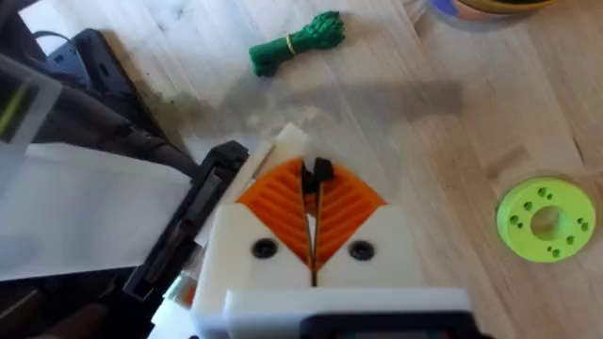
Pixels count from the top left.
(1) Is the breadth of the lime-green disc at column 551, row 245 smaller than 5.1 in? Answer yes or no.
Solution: yes
